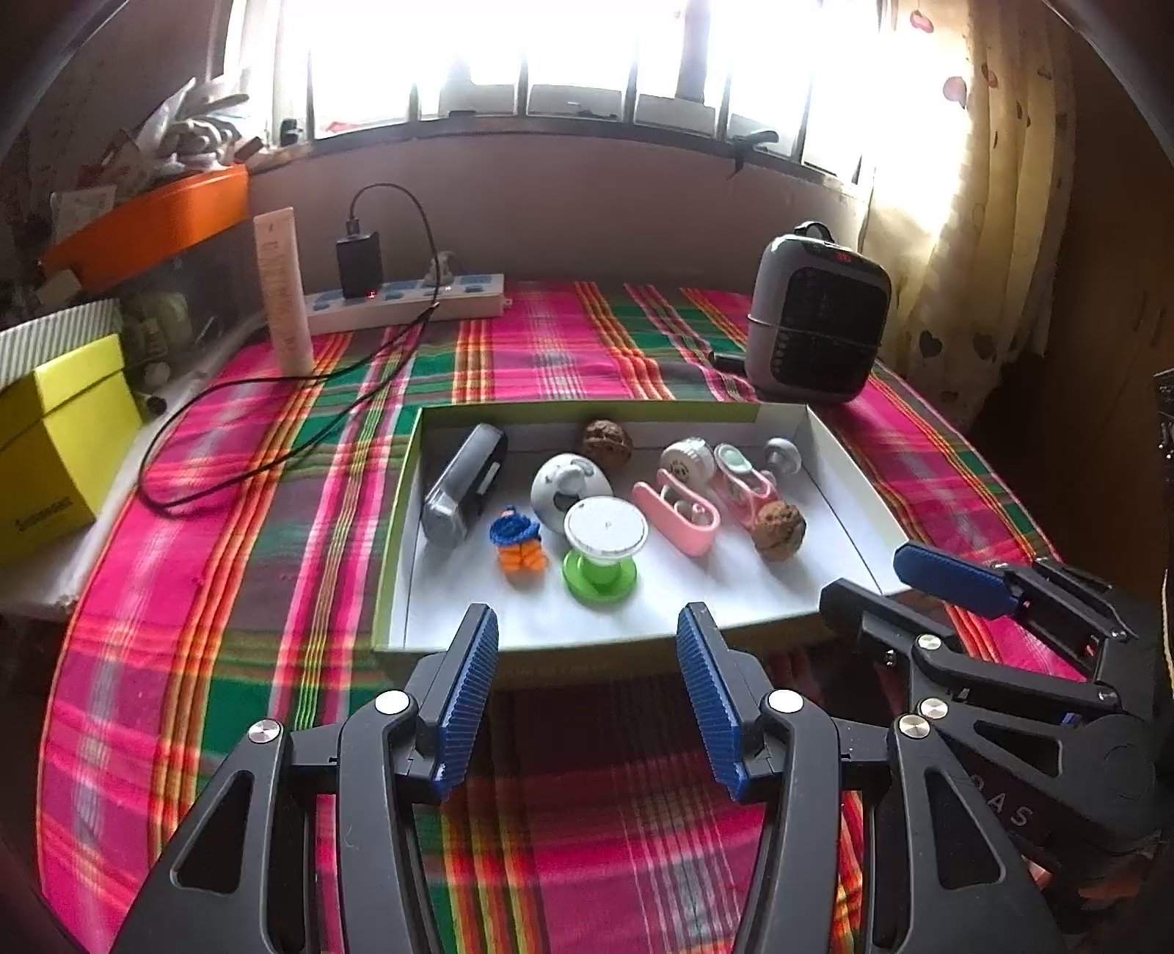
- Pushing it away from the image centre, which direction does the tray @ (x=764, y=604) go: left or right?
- Right.
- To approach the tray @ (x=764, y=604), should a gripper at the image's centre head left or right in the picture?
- Right.
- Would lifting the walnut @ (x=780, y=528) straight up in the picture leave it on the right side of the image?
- Yes.
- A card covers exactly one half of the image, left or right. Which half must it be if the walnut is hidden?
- Right.
